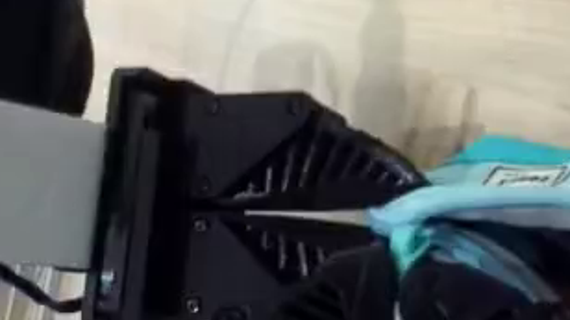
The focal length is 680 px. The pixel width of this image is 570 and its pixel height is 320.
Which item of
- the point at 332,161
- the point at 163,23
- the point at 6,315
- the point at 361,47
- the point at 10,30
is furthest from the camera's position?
the point at 6,315

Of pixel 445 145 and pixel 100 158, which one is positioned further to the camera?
pixel 445 145

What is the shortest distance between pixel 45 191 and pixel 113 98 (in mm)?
43

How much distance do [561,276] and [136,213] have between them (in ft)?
0.514

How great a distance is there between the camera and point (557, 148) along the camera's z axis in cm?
27.0

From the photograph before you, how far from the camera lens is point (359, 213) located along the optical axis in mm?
238

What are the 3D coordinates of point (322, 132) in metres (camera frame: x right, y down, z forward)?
(0.014, -0.010, 0.248)

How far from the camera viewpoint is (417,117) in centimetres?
34.8

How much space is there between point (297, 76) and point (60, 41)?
0.160 meters

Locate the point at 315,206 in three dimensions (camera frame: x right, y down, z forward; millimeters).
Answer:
(11, 17, 245)

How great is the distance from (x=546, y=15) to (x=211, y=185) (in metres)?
0.167

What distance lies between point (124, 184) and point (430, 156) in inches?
5.93

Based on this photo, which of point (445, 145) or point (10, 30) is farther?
point (445, 145)

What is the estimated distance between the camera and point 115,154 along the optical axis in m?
0.270

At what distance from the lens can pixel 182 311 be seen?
26.0cm

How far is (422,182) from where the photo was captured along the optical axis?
0.792ft

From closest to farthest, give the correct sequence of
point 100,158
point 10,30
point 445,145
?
point 100,158
point 10,30
point 445,145

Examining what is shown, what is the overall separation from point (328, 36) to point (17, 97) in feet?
0.601

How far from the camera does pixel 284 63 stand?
44.0 cm

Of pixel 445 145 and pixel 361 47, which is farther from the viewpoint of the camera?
pixel 361 47

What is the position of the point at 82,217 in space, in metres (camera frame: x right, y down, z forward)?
(-0.073, 0.022, 0.264)

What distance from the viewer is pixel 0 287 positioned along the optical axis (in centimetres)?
67.4

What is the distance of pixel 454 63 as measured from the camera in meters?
0.334
